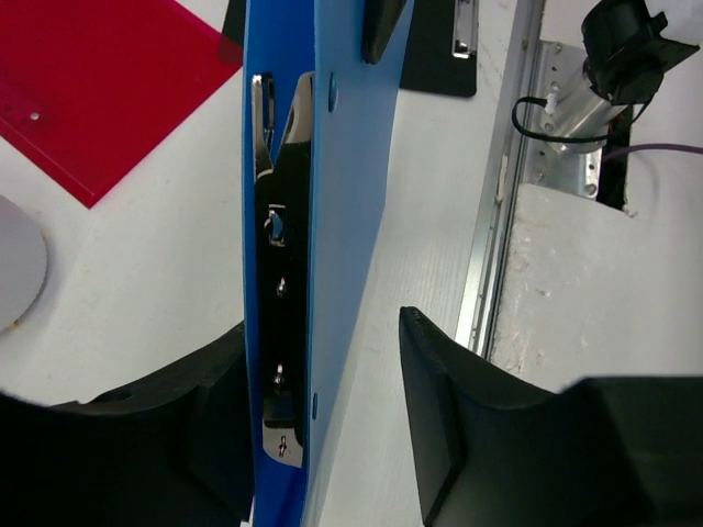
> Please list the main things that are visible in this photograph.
Blue folder with clip, red flat sheet or folder, black board with metal clip, white round object, metal bracket, cables, black gripper jaws
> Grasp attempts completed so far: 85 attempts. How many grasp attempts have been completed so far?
85 attempts
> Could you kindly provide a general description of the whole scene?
Two black gripper jaws stand on either side of an upright blue folder fitted with a black and silver clip mechanism. A red flat item, a dark board with a metal clip and part of a pale round object lie on a white surface. At the upper right, a metal bracket holds a black device with cables, next to a metal rail.
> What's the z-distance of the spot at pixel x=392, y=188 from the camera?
Somewhere near 18.6 inches.
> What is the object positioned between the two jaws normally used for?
It is normally used for holding and organising loose papers.
